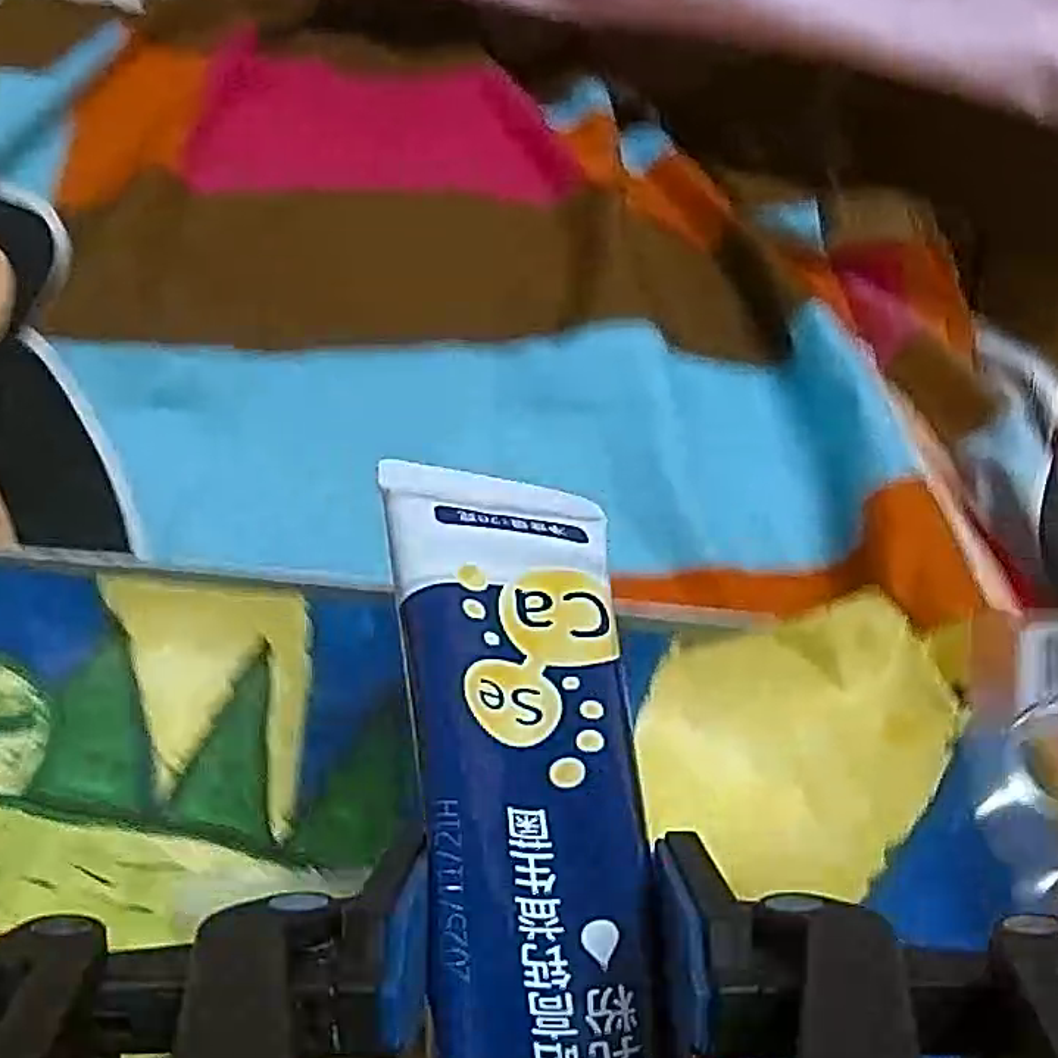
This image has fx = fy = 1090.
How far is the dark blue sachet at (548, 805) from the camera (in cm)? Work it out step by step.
Physical span ≈ 2.9 cm
Endpoints: (427, 815), (637, 798)
Span in the image = √((637 - 427)² + (815 - 798)²) = 211 px
Depth = focal length × physical span / span in the image = 1090 × 2.9 / 211 = 15.0 cm
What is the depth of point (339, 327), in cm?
33.5
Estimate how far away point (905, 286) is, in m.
0.465
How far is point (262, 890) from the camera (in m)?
0.236
